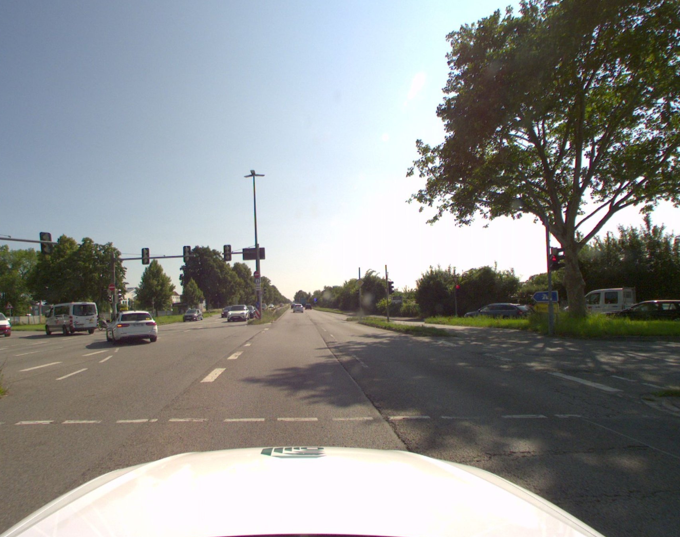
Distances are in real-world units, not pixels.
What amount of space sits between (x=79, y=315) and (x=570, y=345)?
27.4m

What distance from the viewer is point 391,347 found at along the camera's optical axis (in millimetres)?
12461

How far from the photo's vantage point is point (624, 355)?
33.6 feet

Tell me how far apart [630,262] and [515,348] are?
23596 millimetres

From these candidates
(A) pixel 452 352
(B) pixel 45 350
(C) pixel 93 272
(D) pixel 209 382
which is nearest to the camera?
(D) pixel 209 382

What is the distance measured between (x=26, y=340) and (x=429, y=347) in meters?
23.9

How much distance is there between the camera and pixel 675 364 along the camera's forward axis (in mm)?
8876

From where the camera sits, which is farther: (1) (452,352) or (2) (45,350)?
(2) (45,350)

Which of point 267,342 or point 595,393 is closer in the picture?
point 595,393

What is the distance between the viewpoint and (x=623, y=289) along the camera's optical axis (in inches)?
1001

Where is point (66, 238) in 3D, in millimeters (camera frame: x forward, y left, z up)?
(60043, 46607, 5250)

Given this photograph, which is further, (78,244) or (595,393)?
(78,244)

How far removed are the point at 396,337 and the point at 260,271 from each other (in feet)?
61.7

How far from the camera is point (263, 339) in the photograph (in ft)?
50.9

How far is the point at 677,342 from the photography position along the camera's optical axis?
1261 centimetres

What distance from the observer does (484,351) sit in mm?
11125

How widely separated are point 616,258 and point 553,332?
69.8 feet

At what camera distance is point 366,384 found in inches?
270

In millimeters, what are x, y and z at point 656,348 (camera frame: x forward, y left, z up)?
(11406, -8306, -2162)

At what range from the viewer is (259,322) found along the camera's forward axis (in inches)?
1166

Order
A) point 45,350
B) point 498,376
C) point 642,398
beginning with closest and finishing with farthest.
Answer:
point 642,398 < point 498,376 < point 45,350

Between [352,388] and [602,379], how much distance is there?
4501 millimetres

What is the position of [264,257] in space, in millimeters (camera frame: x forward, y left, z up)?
(32406, 6583, 907)
